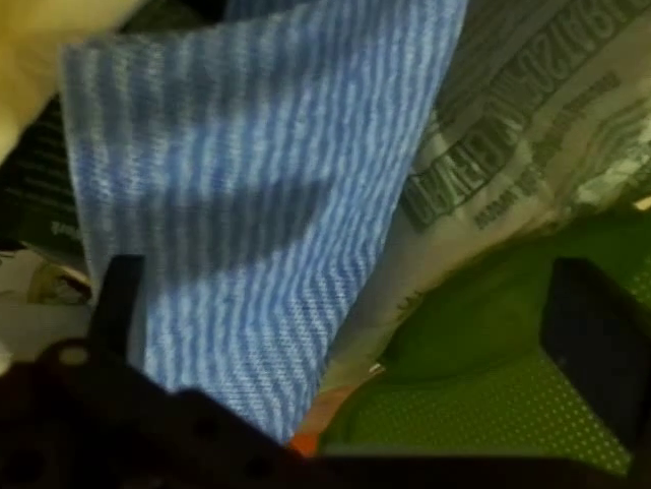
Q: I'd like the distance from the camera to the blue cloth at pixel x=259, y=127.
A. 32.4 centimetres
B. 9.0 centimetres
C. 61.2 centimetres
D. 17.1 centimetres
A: D.
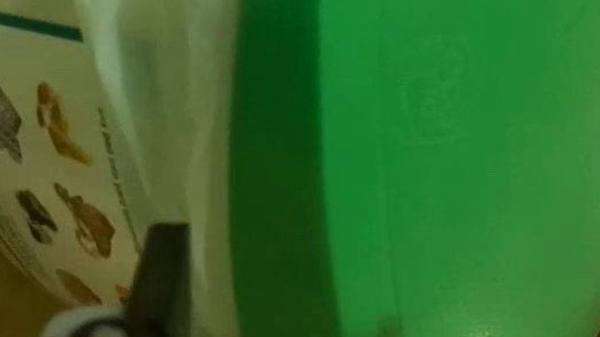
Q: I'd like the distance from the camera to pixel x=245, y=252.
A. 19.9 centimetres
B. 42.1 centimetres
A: A.
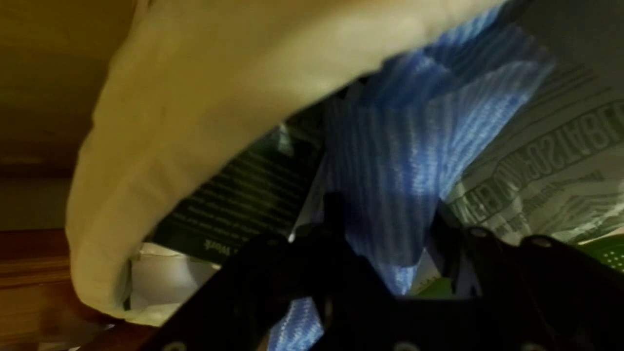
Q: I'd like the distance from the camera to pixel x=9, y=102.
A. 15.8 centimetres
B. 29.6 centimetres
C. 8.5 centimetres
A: B.
